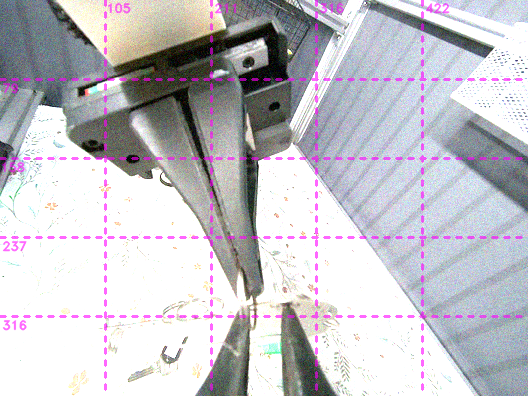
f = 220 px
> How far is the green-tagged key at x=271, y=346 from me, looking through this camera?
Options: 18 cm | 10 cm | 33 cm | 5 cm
33 cm
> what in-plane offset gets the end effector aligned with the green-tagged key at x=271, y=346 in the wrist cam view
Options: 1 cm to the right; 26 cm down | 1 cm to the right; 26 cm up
1 cm to the right; 26 cm down
